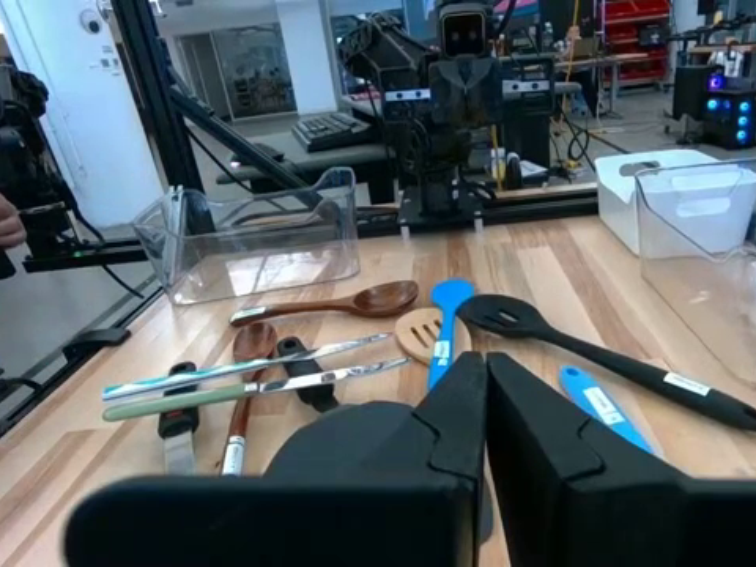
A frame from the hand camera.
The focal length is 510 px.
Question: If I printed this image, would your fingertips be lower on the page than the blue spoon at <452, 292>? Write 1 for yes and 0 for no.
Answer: 1.

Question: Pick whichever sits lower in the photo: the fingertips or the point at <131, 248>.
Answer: The fingertips.

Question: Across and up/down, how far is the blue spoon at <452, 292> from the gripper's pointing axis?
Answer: Right 0.5 centimeters and down 13.8 centimeters.

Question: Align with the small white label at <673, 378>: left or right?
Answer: Right.

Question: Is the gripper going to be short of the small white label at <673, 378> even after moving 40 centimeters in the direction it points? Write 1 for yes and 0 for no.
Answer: 0

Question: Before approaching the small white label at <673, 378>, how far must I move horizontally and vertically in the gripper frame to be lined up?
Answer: Right 15.6 centimeters and down 13.3 centimeters.

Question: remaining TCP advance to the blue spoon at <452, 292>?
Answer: 40.2 centimeters.

